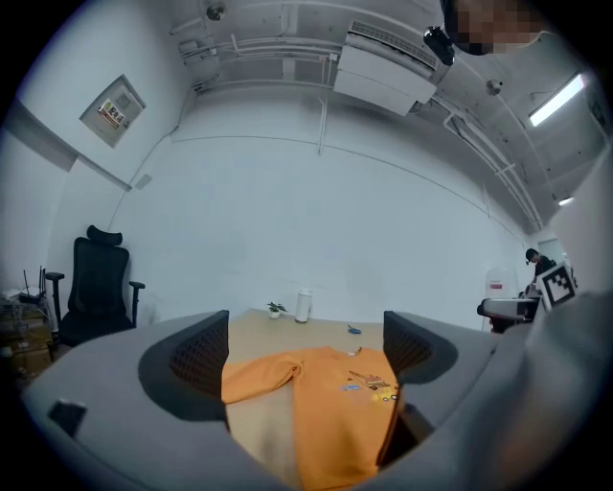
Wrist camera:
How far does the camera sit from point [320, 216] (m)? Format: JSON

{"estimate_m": 1.003}

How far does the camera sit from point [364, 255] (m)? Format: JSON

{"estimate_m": 0.979}

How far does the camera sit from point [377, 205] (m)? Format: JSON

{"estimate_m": 1.064}

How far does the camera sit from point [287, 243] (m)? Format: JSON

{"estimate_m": 0.950}

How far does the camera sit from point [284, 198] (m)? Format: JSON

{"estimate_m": 1.005}

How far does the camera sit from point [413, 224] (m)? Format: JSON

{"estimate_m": 1.066}

